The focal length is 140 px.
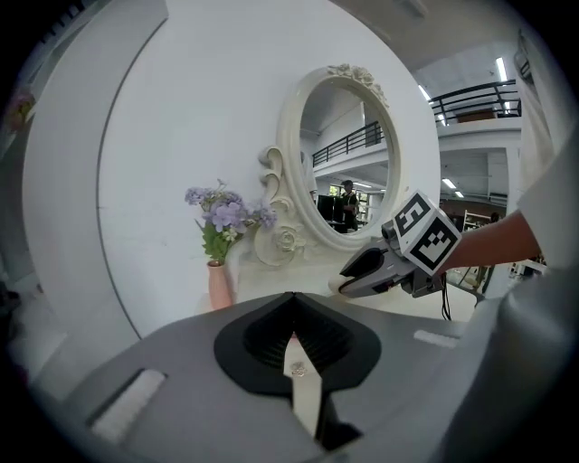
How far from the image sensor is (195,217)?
12.17 inches

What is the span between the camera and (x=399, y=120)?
422 millimetres

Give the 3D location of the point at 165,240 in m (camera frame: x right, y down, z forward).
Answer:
(-0.341, 0.029, 0.290)

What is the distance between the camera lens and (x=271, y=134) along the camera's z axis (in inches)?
12.53

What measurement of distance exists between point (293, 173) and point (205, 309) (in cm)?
42.2

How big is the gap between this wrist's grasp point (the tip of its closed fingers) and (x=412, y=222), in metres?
0.15

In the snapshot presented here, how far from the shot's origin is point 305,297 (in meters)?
0.10

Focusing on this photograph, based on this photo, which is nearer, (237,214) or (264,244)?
(237,214)

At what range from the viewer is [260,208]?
0.785 feet

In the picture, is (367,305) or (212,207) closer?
(212,207)

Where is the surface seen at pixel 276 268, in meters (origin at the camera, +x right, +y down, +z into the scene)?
(-0.042, 0.107, 0.367)

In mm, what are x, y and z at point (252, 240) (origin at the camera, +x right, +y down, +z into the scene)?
(-97, 29, 333)

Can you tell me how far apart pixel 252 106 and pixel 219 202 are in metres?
0.28

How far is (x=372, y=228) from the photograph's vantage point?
1.611ft

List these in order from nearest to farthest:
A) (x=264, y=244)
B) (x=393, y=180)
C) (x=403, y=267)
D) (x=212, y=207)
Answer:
(x=403, y=267) < (x=212, y=207) < (x=264, y=244) < (x=393, y=180)

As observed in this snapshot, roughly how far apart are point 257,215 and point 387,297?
1.632ft

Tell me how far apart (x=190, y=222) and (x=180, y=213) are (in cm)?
3.4

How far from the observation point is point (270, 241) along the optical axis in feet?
1.13

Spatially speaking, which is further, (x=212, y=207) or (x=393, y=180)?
(x=393, y=180)

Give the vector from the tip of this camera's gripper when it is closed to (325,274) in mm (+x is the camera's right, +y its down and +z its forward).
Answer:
(88, 76, 266)

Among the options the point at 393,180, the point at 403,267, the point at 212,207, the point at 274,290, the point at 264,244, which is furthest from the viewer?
the point at 393,180

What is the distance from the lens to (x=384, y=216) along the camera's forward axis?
19.44 inches

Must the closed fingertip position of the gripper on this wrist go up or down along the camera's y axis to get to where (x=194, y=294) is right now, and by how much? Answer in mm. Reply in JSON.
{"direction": "down", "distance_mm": 145}

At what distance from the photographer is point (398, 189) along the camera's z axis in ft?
1.54

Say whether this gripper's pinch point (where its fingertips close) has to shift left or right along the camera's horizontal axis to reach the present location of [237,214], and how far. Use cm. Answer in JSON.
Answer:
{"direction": "left", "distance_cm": 10.1}

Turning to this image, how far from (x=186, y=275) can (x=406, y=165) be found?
92.9 cm

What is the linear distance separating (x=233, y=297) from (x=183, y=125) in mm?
472
